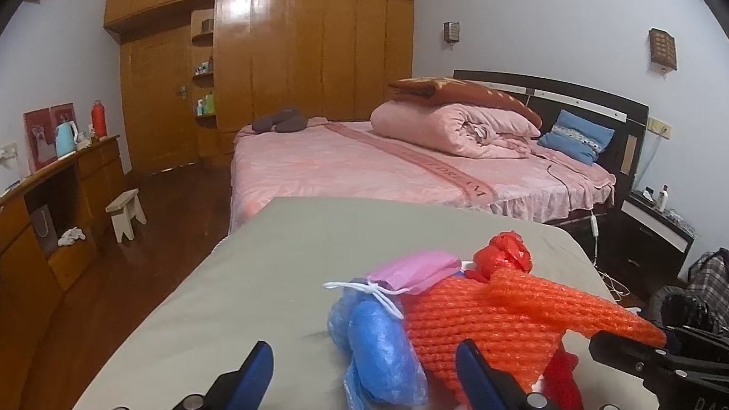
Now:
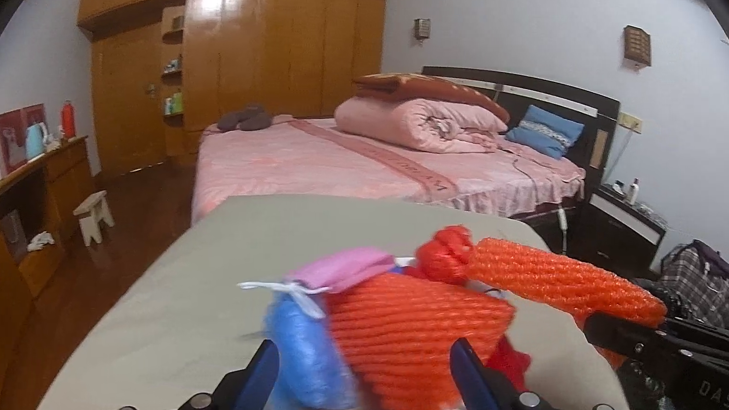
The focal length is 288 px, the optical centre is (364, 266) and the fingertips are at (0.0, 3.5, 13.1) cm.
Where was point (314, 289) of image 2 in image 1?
[395, 291]
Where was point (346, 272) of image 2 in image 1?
[422, 275]
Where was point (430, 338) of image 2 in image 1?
[503, 338]
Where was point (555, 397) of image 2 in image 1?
[600, 396]
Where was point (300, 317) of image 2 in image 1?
[382, 317]
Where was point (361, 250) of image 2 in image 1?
[433, 254]
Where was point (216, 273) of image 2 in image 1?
[272, 273]
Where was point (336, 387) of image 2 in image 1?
[412, 384]
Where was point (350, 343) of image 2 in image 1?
[421, 342]
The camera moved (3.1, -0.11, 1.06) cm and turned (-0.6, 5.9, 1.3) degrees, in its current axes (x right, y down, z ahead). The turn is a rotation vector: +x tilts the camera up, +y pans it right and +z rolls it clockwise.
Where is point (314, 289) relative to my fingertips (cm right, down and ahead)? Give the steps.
Same point in image 1: (395, 291)
Lens distortion: small
Without the rotation = (395, 291) rotated by (0.6, -5.9, -1.3) degrees = (366, 287)
Parallax in x = 366 - 314 = 52 px
Pixels from centre = 366 - 364 = 2 px
Depth = (focal length · move right - pixels from centre · move ahead) / parallax = (288 · 3.1 - 2 · 1.06) / 52 = (892.8 - 2.12) / 52 = 890.68 / 52 = 17.1 cm
Right of the camera = (x - centre x) · depth / focal length = (314 - 364) · 17.1 / 288 = -3.0 cm
Down from the camera = (y - centre y) · depth / focal length = (289 - 266) · 17.1 / 288 = 1.4 cm
From the fingertips = (right, down, depth) - fingertips = (-3.0, 1.4, 17.1) - (0.0, 3.5, 13.1) = (-3.0, -2.1, 4.0) cm
Between the fingers? no
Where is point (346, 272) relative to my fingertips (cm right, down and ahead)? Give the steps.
Same point in image 1: (422, 275)
Lens distortion: small
Without the rotation = (422, 275) rotated by (0.6, -5.9, -1.3) degrees = (392, 271)
Parallax in x = 392 - 346 = 46 px
Pixels from centre = 392 - 364 = 28 px
Depth = (focal length · move right - pixels from centre · move ahead) / parallax = (288 · 3.1 - 28 · 1.06) / 46 = (892.8 - 29.68) / 46 = 863.12 / 46 = 18.8 cm
Right of the camera = (x - centre x) · depth / focal length = (346 - 364) · 18.8 / 288 = -1.2 cm
Down from the camera = (y - centre y) · depth / focal length = (272 - 266) · 18.8 / 288 = 0.4 cm
From the fingertips = (right, down, depth) - fingertips = (-1.2, 0.4, 18.8) - (0.0, 3.5, 13.1) = (-1.2, -3.1, 5.7) cm
Between the fingers? no
